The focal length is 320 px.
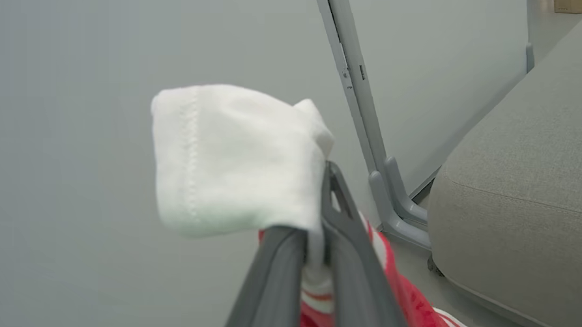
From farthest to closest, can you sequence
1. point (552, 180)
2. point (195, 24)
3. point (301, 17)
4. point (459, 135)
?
point (459, 135) → point (301, 17) → point (195, 24) → point (552, 180)

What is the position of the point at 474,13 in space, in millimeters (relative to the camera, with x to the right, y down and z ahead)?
(595, -488, 994)

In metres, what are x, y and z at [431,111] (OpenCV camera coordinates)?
(0.428, -0.161, 0.946)

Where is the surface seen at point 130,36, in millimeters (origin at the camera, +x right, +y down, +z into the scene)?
(-242, -191, 488)

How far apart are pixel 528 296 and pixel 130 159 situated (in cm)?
68.9

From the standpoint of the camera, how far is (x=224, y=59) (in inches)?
22.83

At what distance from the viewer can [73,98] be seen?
0.464 metres

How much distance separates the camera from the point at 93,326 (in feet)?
1.723

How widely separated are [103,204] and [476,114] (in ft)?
3.781

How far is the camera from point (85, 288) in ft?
1.677

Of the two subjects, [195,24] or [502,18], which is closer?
[195,24]

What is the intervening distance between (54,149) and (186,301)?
353 mm

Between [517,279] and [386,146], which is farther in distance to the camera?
[386,146]

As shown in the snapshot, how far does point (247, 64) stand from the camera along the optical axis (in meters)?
0.605

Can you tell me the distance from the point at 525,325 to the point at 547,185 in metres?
0.297

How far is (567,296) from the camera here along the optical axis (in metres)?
0.421

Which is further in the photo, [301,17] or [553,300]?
[301,17]

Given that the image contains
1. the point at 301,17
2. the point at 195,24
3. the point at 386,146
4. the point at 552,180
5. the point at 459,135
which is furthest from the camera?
the point at 459,135

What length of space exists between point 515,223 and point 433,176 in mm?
552

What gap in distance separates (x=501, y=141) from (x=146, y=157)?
62.0 centimetres

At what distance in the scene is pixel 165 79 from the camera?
52.9 cm

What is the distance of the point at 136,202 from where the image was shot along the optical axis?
1.761ft

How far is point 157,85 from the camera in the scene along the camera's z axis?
1.717ft
